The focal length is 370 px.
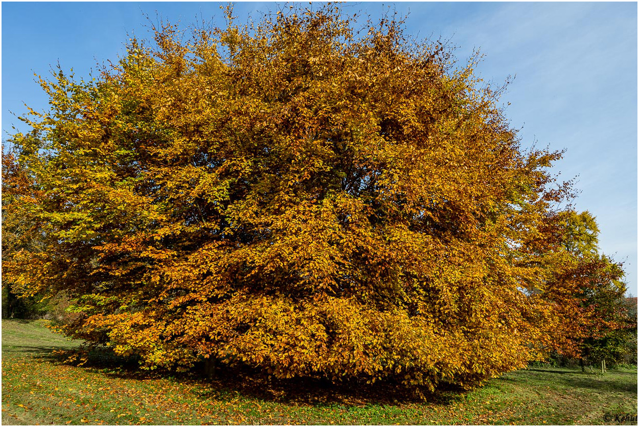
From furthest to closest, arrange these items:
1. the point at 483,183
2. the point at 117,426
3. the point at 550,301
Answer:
the point at 550,301 > the point at 483,183 > the point at 117,426

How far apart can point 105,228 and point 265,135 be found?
18.6 feet

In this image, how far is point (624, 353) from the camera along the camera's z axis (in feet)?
62.6

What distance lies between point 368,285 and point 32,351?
1440cm

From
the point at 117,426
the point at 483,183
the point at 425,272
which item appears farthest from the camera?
the point at 483,183

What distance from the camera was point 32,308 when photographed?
29828 mm

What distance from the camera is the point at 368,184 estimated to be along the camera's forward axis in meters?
10.9

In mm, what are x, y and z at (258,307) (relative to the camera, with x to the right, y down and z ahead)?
(-1474, 2269, 8891)

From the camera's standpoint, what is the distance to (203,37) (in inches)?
583

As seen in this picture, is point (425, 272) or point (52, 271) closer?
point (425, 272)

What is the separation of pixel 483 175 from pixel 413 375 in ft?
21.4

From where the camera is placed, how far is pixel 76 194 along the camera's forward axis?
36.1 feet

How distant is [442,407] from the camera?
10359mm

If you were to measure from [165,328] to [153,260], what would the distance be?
7.73 ft

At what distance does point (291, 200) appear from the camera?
1008 cm

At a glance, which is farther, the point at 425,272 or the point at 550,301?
the point at 550,301

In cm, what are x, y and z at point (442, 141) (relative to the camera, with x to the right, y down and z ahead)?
(353, -206, 1055)

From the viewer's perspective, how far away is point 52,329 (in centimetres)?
1150

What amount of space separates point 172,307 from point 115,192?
3470mm

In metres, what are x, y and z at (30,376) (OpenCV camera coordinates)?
(-7.38, 4.17, 9.42)

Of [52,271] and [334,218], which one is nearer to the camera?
[334,218]

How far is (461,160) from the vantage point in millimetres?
10961

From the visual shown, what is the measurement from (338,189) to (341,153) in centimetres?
116
